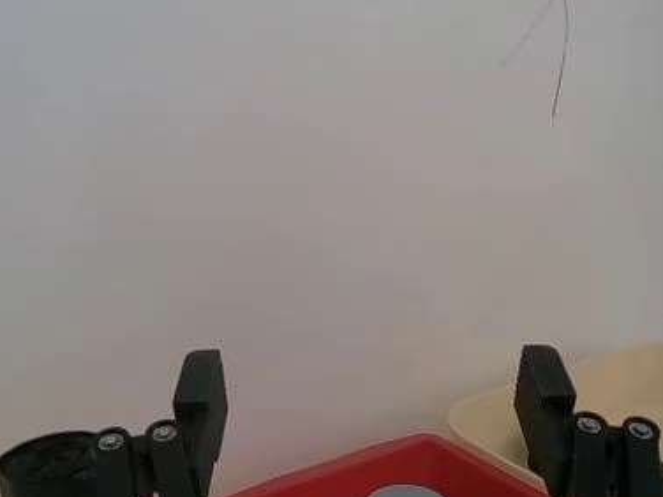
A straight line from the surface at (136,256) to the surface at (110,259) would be 0.016 metres long.
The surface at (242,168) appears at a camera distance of 0.469 metres.
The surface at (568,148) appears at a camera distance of 0.653 metres.
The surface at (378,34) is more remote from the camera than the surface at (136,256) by 0.080 metres.
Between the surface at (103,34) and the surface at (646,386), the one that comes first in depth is the surface at (103,34).
